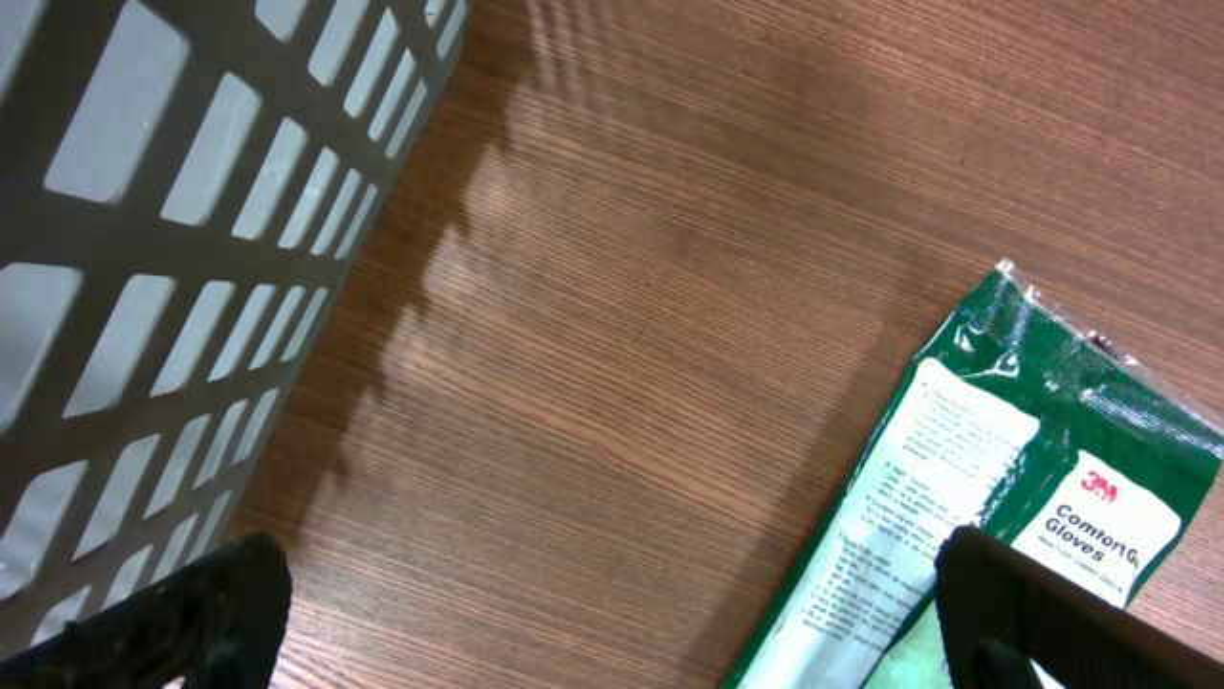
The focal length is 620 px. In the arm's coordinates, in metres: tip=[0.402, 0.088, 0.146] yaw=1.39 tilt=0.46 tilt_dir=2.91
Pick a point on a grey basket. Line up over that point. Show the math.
Grey basket: pixel (211, 121)
Where the gripper would land: (600, 430)
Gap right in the picture: about -0.067 m
Gap up in the picture: about 0.070 m
Picture right, in the arm's axes = (cos(yaw), sin(yaw)) = (cos(1.39), sin(1.39)) = (0.180, 0.984)
Picture up, in the arm's axes = (-sin(yaw), cos(yaw)) = (-0.984, 0.180)
Move = gap right * picture right + gap up * picture up = -0.067 * (0.180, 0.984) + 0.070 * (-0.984, 0.180) = (-0.081, -0.053) m
New position = tip + move = (0.402, 0.088) + (-0.081, -0.053) = (0.321, 0.035) m
Length of the move = sqrt((-0.081)^2 + (-0.053)^2) = 0.097 m
Lined up before the move (within 0.02 m)? 0.097 >= 0.02, so no
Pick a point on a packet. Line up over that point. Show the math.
Packet: pixel (1035, 443)
Where the gripper would land: (600, 430)
Gap right in the picture: about 0.172 m
Gap up in the picture: about -0.001 m
Picture right, in the arm's axes = (cos(yaw), sin(yaw)) = (cos(1.39), sin(1.39)) = (0.180, 0.984)
Picture up, in the arm's axes = (-sin(yaw), cos(yaw)) = (-0.984, 0.180)
Move = gap right * picture right + gap up * picture up = 0.172 * (0.180, 0.984) + (-0.001) * (-0.984, 0.180) = (0.032, 0.169) m
New position = tip + move = (0.402, 0.088) + (0.032, 0.169) = (0.434, 0.257) m
Length of the move = sqrt(0.032^2 + 0.169^2) = 0.172 m
Lined up before the move (within 0.02 m)? 0.172 >= 0.02, so no
